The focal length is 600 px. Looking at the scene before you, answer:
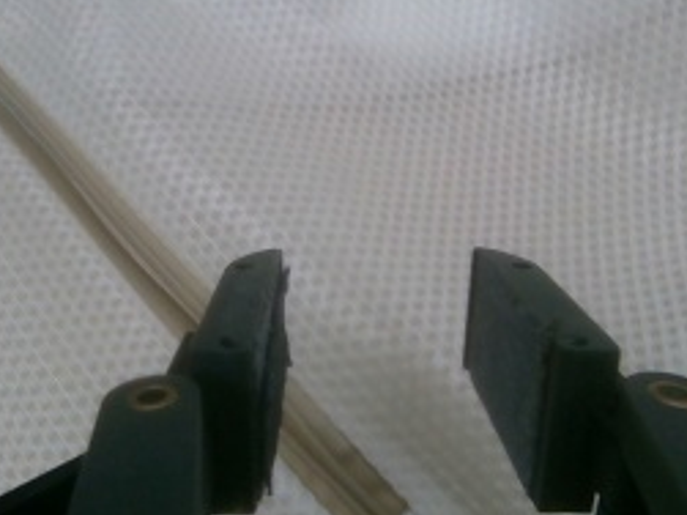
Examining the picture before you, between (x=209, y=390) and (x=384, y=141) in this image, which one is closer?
(x=209, y=390)

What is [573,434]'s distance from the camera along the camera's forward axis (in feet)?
0.251

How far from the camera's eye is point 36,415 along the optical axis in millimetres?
158

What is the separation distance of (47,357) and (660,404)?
154mm

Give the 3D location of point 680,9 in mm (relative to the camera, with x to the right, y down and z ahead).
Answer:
(112, -83, 202)

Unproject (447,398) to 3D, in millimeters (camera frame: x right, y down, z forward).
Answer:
(26, 35, 148)

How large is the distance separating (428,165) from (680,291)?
77 mm

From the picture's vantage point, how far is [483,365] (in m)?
0.102

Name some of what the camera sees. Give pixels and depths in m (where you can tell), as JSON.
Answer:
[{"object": "zipper tape", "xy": [83, 217], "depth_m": 0.186}, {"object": "mesh", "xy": [565, 105]}]

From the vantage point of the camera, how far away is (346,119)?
7.76 inches

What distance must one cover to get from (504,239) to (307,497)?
0.088 meters

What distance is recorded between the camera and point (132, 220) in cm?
18.2

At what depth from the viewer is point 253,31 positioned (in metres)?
0.216

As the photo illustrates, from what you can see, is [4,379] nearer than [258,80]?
Yes

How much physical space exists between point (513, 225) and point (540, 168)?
0.022 metres

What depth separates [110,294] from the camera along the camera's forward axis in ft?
0.566

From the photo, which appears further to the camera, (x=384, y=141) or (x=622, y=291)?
(x=384, y=141)

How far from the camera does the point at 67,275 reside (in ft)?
0.577
